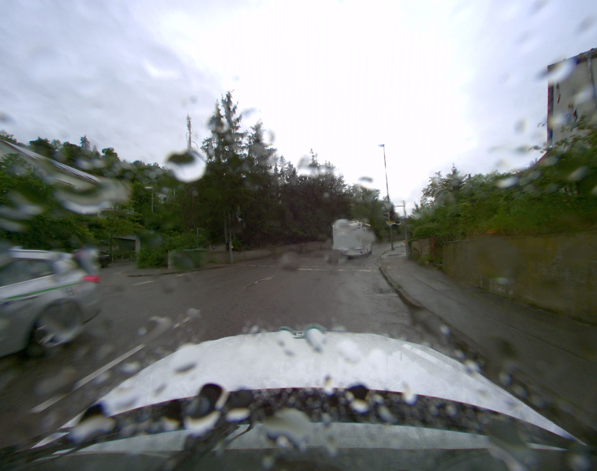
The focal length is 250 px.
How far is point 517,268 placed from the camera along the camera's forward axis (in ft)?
16.8

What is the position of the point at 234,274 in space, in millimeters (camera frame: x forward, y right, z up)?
(11137, -2932, -1761)

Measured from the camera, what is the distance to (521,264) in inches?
198

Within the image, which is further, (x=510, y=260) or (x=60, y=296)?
(x=510, y=260)

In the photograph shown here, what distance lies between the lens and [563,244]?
165 inches

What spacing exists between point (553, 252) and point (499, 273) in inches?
54.6

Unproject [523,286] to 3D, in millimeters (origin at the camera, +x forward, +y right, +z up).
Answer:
(4949, 4530, -1023)

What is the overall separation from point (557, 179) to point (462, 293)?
289cm

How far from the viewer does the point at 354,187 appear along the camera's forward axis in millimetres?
52304

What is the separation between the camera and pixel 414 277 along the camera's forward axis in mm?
8575

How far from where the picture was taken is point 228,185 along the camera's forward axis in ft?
59.5

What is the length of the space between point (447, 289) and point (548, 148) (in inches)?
143

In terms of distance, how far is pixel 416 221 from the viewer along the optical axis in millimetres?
16439

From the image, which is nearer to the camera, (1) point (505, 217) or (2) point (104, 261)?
(2) point (104, 261)

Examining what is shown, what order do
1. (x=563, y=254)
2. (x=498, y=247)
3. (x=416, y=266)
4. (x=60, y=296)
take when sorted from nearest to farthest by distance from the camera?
(x=60, y=296), (x=563, y=254), (x=498, y=247), (x=416, y=266)

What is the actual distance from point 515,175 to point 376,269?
7453 mm

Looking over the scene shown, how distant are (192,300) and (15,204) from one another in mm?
21250

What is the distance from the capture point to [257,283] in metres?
8.79

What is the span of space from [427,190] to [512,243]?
6576 cm

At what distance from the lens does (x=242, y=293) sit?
7.08m

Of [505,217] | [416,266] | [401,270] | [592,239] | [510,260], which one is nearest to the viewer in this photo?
[592,239]

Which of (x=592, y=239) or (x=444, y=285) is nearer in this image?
(x=592, y=239)

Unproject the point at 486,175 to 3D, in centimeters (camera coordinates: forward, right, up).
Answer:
(2396, 1827, 576)
